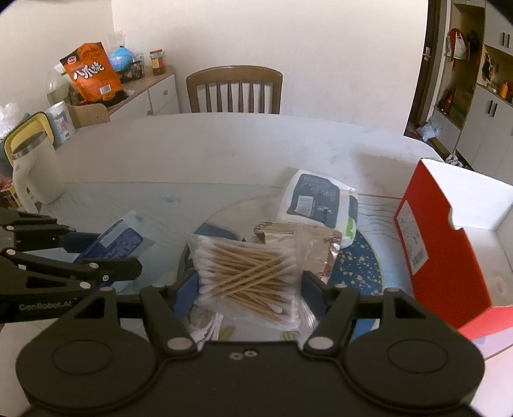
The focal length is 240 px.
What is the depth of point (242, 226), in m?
0.271
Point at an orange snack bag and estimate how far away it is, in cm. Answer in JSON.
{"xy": [98, 75], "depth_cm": 55.5}
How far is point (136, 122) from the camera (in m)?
0.546
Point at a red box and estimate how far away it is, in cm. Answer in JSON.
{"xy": [453, 219], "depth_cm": 17.8}
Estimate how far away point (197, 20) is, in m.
0.704
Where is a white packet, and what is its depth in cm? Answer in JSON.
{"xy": [278, 311], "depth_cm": 12.5}
